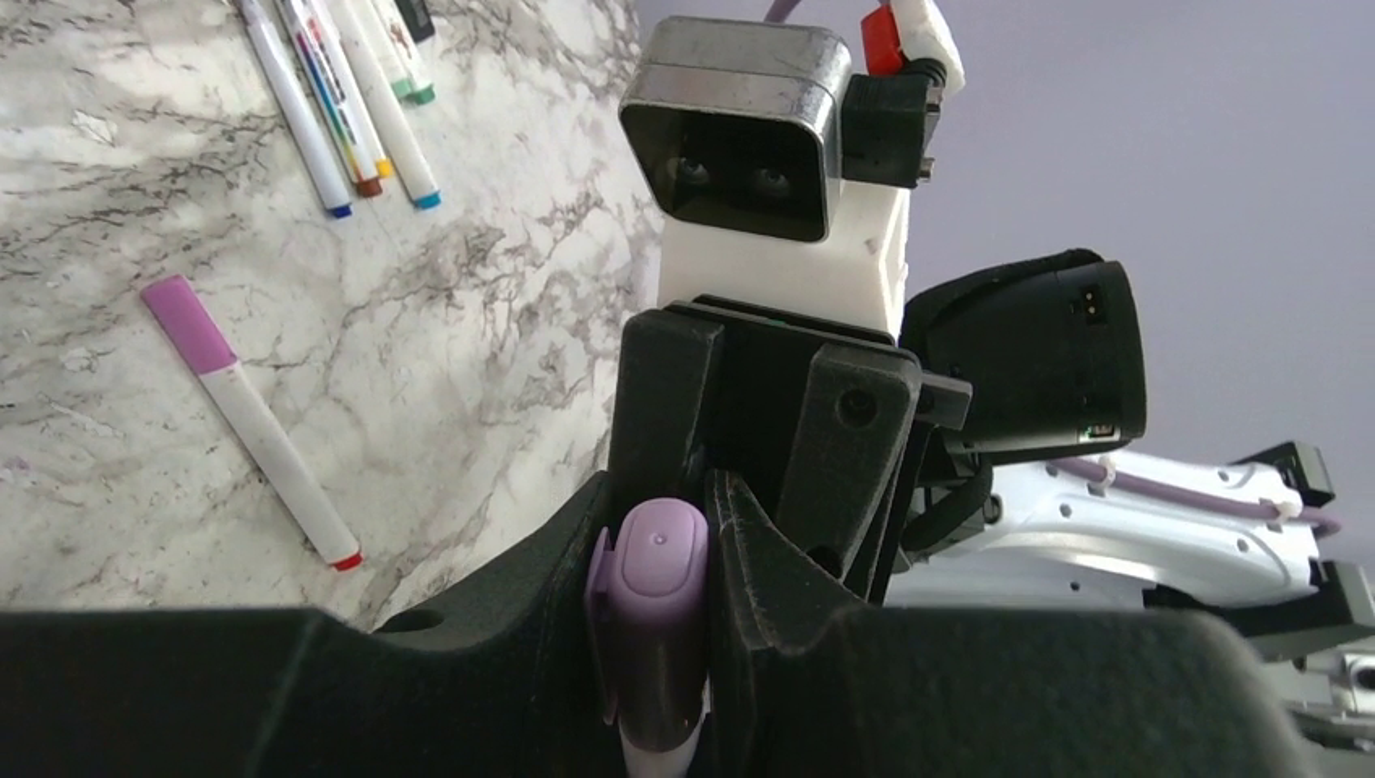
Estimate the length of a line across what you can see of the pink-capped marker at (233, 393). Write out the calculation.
True span ≈ 12.1 cm
Endpoints: (159, 281), (350, 568)
Span in pixels = √((350 - 159)² + (568 - 281)²) = 345 px
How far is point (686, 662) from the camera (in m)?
0.105
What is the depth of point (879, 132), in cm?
13.6
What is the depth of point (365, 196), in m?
0.297
